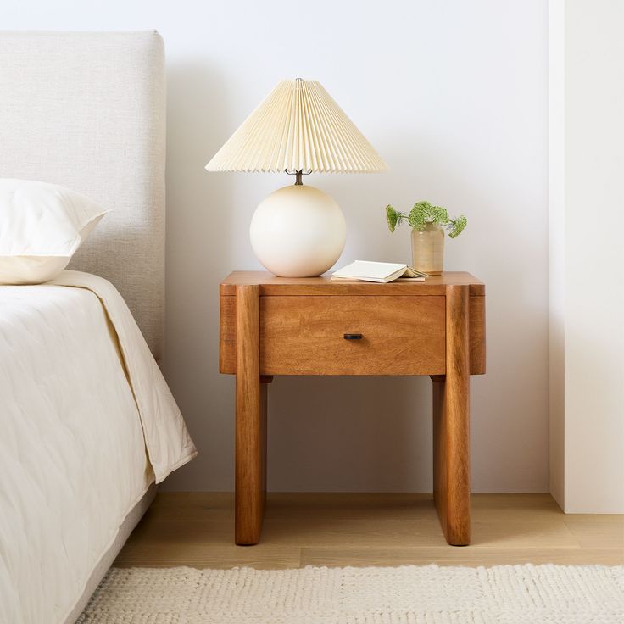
1. Let me check the distance from the table lamp seen at (298, 153) to the spot at (147, 327). Report lengths in feet. Roughly is fine. Format: JSON
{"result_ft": 2}
2. What's the camera depth reading for the table lamp? Report lengths in feet. Roughly is fine. Format: JSON
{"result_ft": 8}
3. Give the depth of the pleated lampshade relative to the camera. Report lengths in feet. Roughly is fine. Format: JSON
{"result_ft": 8}
